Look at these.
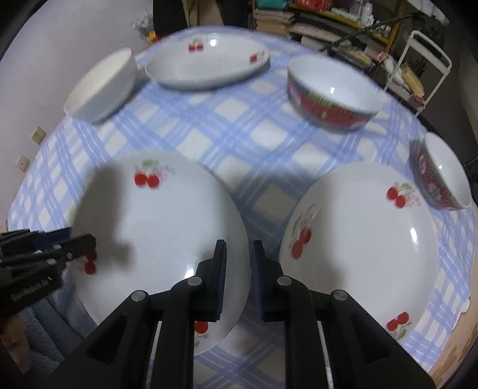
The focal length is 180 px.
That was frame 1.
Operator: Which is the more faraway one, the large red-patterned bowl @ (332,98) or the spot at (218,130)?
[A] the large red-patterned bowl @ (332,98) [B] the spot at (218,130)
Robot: [B] the spot at (218,130)
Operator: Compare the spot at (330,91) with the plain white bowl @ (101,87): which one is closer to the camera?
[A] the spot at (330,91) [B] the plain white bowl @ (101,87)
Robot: [B] the plain white bowl @ (101,87)
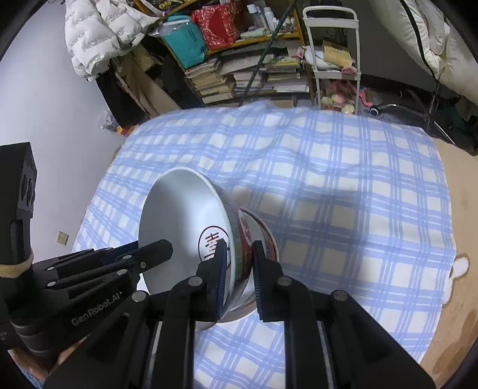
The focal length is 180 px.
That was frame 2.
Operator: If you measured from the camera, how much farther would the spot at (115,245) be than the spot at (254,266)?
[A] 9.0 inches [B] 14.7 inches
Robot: [A] 9.0 inches
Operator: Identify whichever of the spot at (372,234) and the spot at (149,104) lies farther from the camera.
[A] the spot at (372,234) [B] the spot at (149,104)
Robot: [B] the spot at (149,104)
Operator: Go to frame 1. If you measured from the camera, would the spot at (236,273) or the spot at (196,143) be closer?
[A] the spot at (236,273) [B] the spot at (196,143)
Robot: [A] the spot at (236,273)
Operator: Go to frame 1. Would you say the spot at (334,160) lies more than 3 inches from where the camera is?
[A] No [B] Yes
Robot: [B] Yes
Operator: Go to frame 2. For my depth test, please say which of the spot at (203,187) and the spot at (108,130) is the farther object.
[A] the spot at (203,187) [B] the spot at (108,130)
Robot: [B] the spot at (108,130)
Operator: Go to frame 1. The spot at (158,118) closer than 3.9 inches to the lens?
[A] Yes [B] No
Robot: [B] No
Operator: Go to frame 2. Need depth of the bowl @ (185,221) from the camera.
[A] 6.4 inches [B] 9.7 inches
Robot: [A] 6.4 inches
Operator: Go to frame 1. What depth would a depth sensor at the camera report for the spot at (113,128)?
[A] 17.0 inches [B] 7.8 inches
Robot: [B] 7.8 inches
